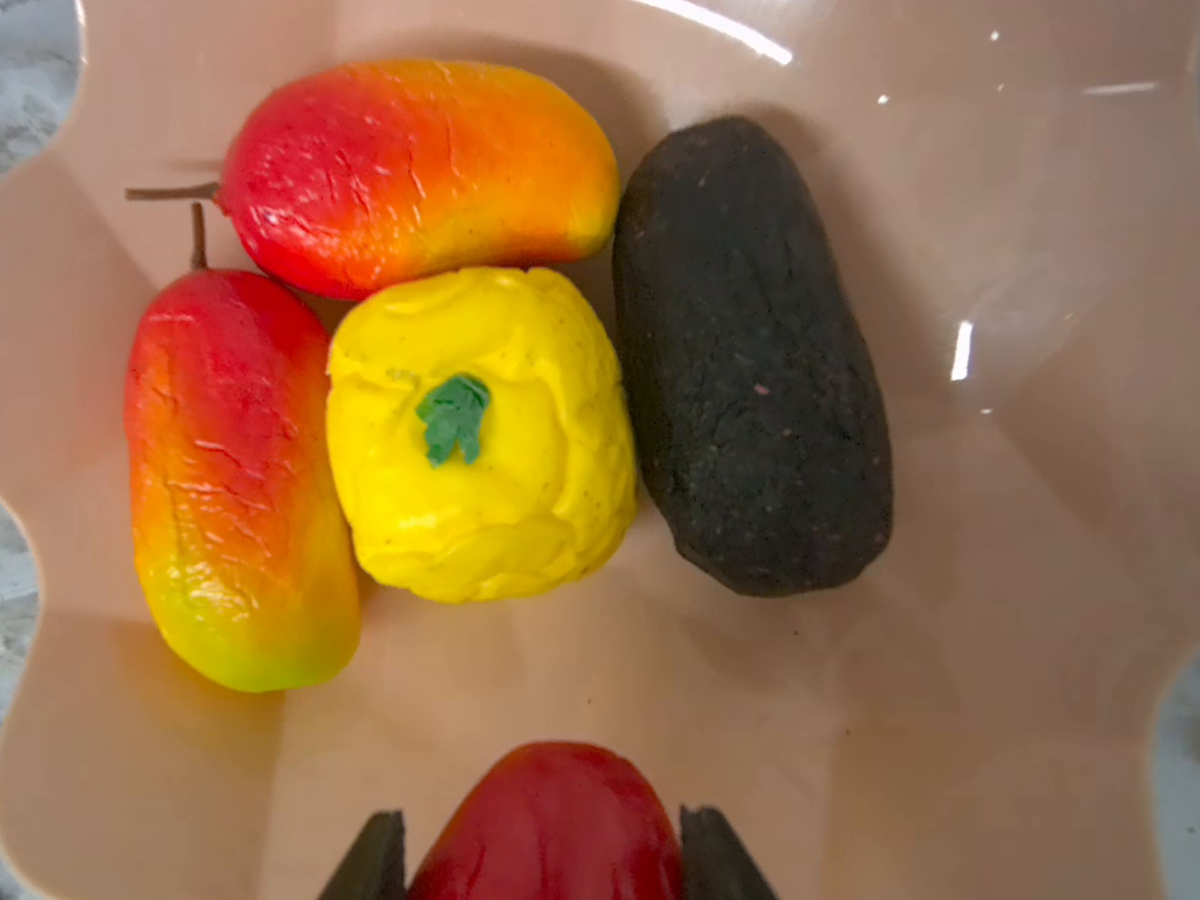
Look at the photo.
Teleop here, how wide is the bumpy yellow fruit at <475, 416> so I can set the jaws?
55 millimeters
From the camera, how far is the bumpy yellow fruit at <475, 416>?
117 millimeters
